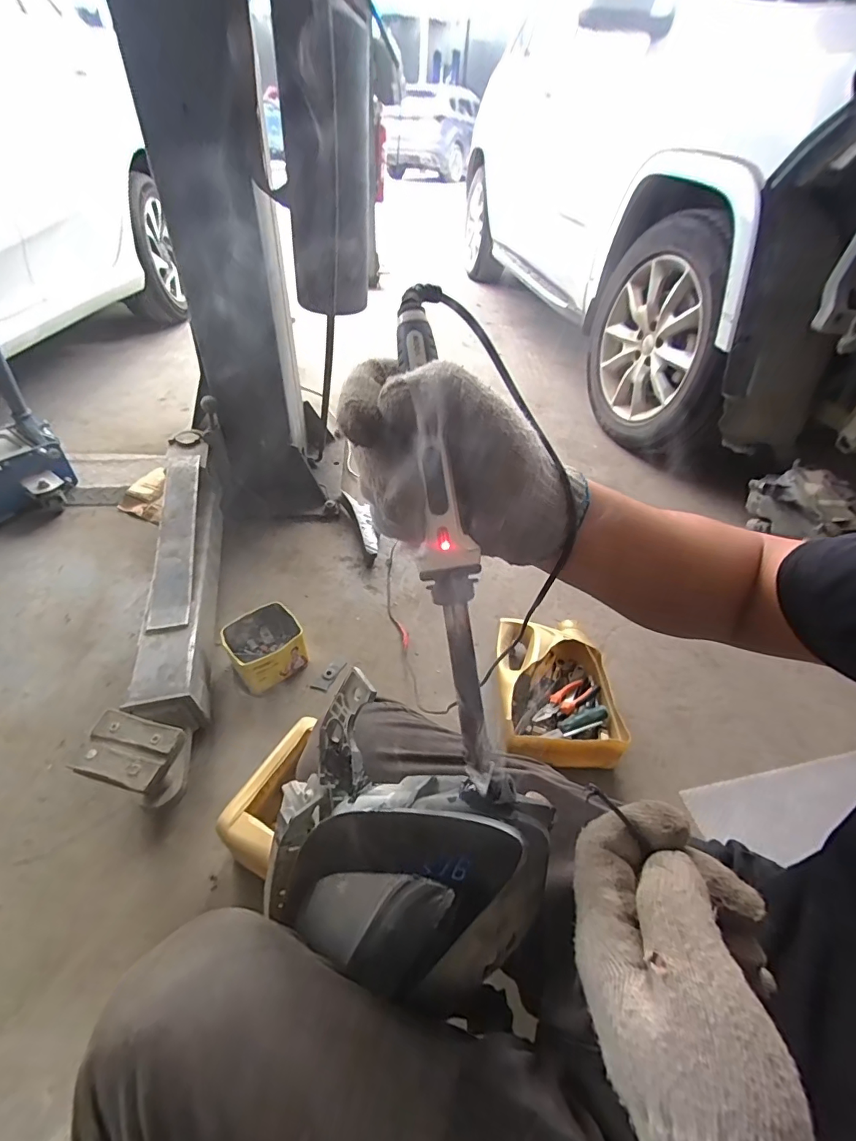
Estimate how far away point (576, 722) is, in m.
0.828
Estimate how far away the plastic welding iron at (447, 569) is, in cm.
21.1
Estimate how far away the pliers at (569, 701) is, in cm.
87.1
